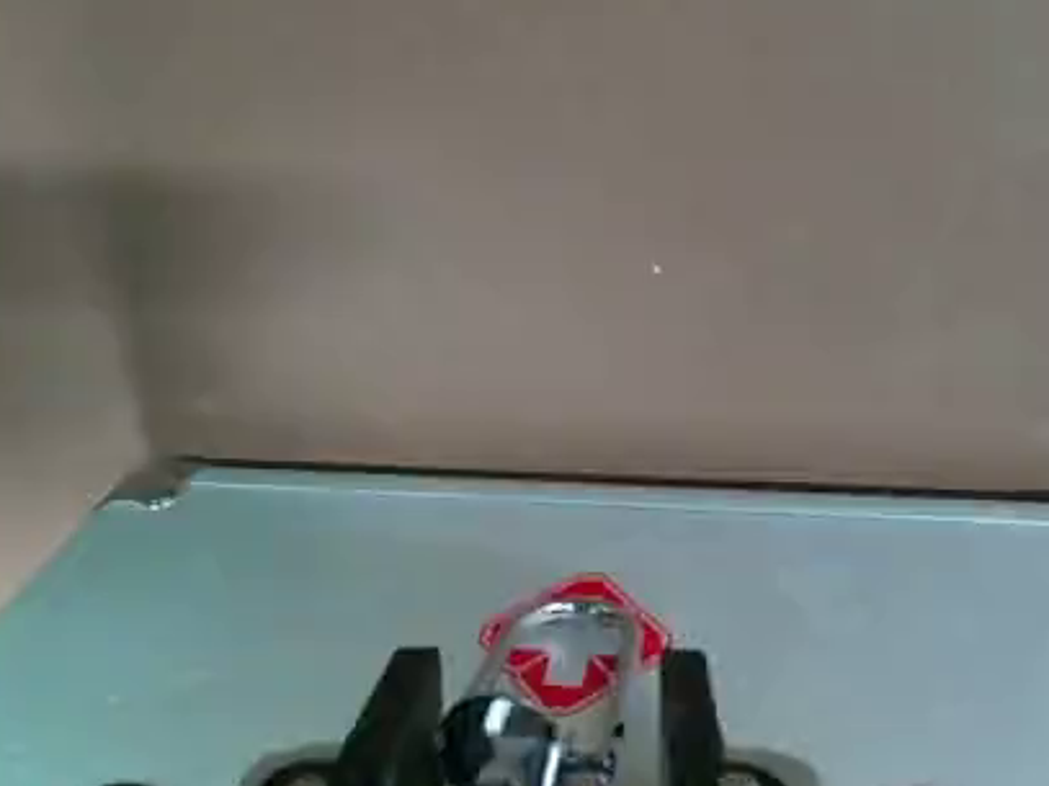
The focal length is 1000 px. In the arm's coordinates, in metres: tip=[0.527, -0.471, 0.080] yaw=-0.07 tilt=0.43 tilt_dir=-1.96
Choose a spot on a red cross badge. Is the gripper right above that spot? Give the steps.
Red cross badge: at (573, 637)
Where the gripper would land: (560, 682)
Gap right in the image ~ 0.000 m
Gap up in the image ~ 0.000 m
Image right, in the arm's axes = (cos(yaw), sin(yaw)) = (cos(-0.07), sin(-0.07)) = (0.998, -0.070)
Image up, in the arm's axes = (-sin(yaw), cos(yaw)) = (0.070, 0.998)
Move = gap right * image right + gap up * image up = 0.000 * (0.998, -0.070) + 0.000 * (0.070, 0.998) = (0.000, 0.000) m
New position = tip + move = (0.527, -0.471) + (0.000, 0.000) = (0.527, -0.471) m
Distance to move = sqrt(0.000**2 + 0.000**2) = 0.000 m
Lined up (within 0.02 m)? 0.000 < 0.02, so yes
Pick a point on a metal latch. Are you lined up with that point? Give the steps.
Metal latch: at (514, 782)
Where the gripper would land: (560, 682)
Gap right in the image ~ -0.001 m
Gap up in the image ~ 0.011 m (as if seen from straight overhead; perspective puts the point's pixel below the landing spot)
Image right, in the arm's axes = (cos(yaw), sin(yaw)) = (cos(-0.07), sin(-0.07)) = (0.998, -0.070)
Image up, in the arm's axes = (-sin(yaw), cos(yaw)) = (0.070, 0.998)
Move = gap right * image right + gap up * image up = -0.001 * (0.998, -0.070) + 0.011 * (0.070, 0.998) = (0.000, 0.011) m
New position = tip + move = (0.527, -0.471) + (0.000, 0.011) = (0.527, -0.460) m
Distance to move = sqrt(0.000**2 + 0.011**2) = 0.011 m
Lined up (within 0.02 m)? 0.011 < 0.02, so yes
